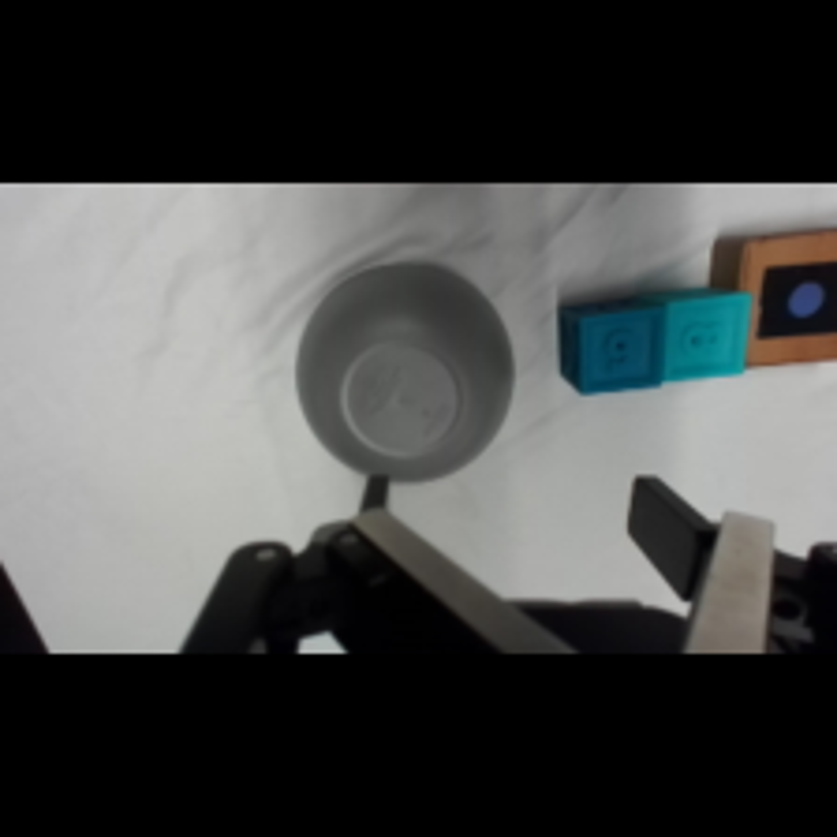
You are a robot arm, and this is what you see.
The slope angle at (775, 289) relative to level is 1°.
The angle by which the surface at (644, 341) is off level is 2°.
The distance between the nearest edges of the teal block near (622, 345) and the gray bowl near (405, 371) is 0.038m.
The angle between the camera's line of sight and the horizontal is 71°.
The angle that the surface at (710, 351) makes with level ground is 4°.
